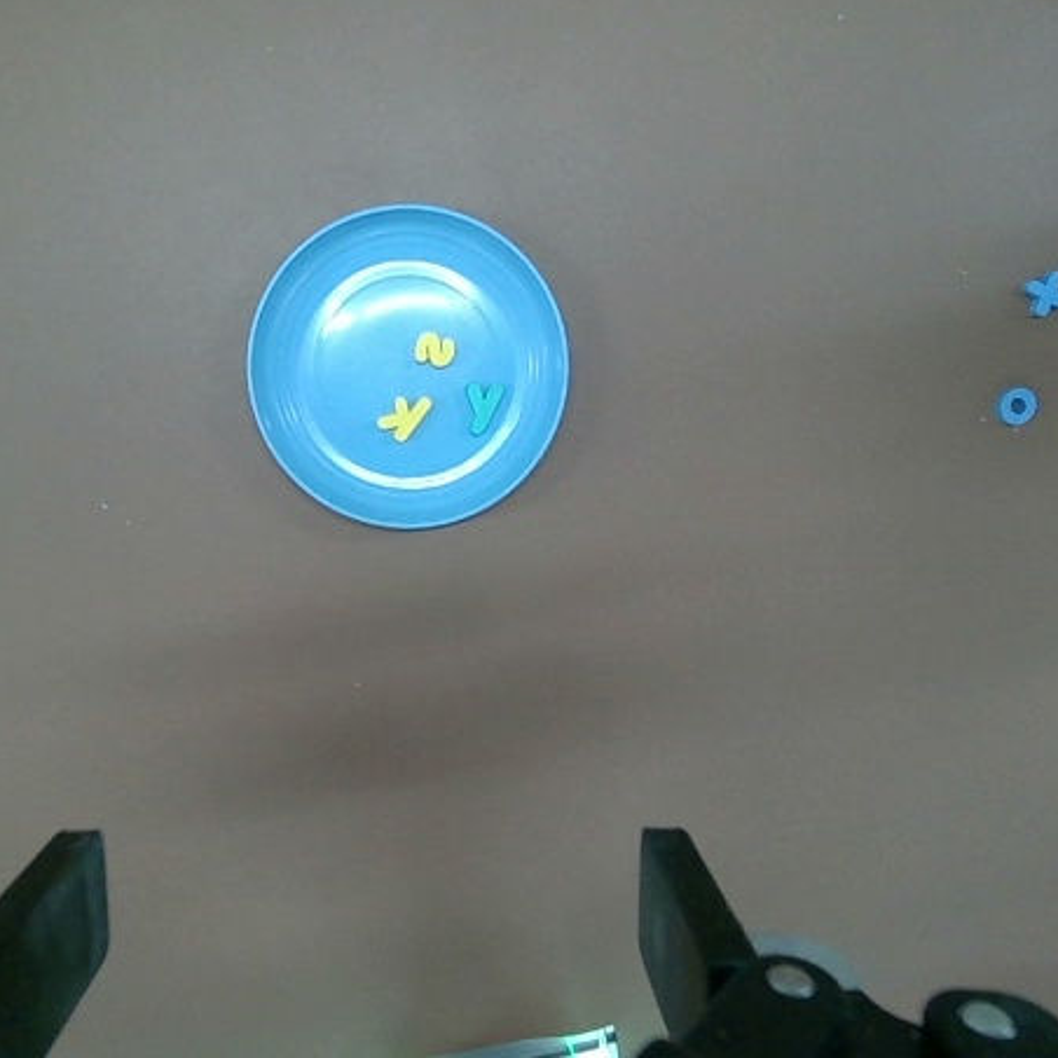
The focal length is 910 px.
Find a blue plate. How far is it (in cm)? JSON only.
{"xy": [408, 342], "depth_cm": 57.3}
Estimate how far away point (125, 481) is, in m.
0.58
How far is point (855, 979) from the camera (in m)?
0.66
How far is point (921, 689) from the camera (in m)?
0.63
